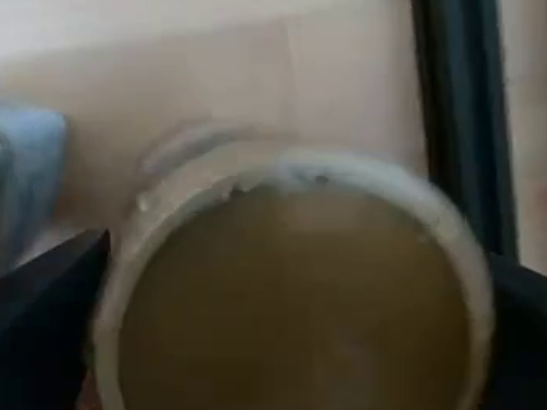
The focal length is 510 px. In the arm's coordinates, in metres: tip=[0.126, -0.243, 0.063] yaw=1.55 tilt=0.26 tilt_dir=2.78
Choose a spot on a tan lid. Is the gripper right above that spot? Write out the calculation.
Tan lid: at (299, 299)
Going straight down, the gripper lands at: (265, 245)
Offset right in the picture ≈ 0.000 m
Offset up in the picture ≈ 0.001 m
Picture right, in the arm's axes = (cos(yaw), sin(yaw)) = (cos(1.55), sin(1.55)) = (0.021, 1.000)
Picture up, in the arm's axes = (-sin(yaw), cos(yaw)) = (-1.000, 0.021)
Move = offset right × picture right + offset up × picture up = 0.000 × (0.021, 1.000) + 0.001 × (-1.000, 0.021) = (-0.001, 0.000) m
Target = tip + move = (0.126, -0.243) + (-0.001, 0.000) = (0.125, -0.243) m
Distance to move = √((-0.001)² + 0.000²) = 0.001 m
Lined up (within 0.02 m)? 0.001 < 0.02, so yes
